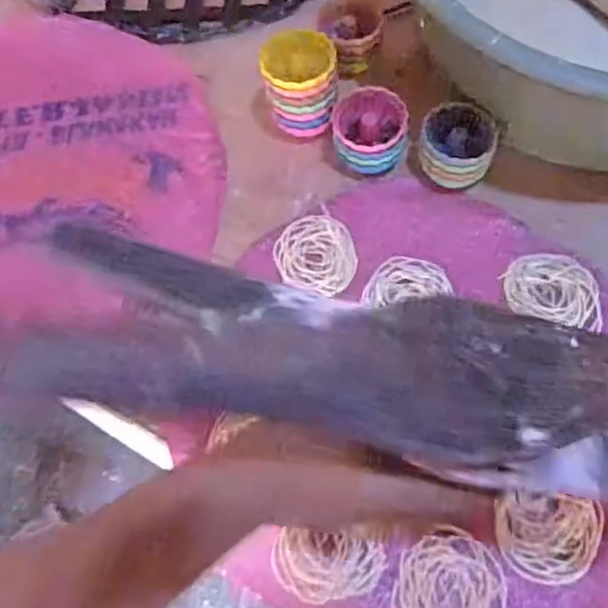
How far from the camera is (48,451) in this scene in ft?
4.896

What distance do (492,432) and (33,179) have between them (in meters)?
0.514

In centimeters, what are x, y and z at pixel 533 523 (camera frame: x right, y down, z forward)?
(15.5, 14.1, 47.6)

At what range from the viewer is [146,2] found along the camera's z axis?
2.231 feet

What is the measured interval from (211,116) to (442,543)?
399 millimetres

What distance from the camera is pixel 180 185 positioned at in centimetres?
60.0

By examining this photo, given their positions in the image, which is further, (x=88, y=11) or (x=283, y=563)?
(x=88, y=11)

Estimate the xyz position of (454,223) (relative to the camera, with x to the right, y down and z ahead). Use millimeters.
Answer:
(129, -71, 570)

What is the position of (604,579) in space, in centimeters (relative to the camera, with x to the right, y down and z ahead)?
(19.6, 17.2, 46.3)

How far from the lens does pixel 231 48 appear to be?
0.641 metres

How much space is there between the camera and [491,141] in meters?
0.541

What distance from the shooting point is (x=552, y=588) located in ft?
1.530

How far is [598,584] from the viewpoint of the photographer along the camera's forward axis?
463 millimetres

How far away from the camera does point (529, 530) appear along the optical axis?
476mm

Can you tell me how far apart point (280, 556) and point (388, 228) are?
253 millimetres

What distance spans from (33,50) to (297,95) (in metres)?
0.292

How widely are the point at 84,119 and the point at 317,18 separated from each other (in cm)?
23.5

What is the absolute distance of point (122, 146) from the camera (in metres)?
0.619

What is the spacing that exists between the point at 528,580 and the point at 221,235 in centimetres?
33.5
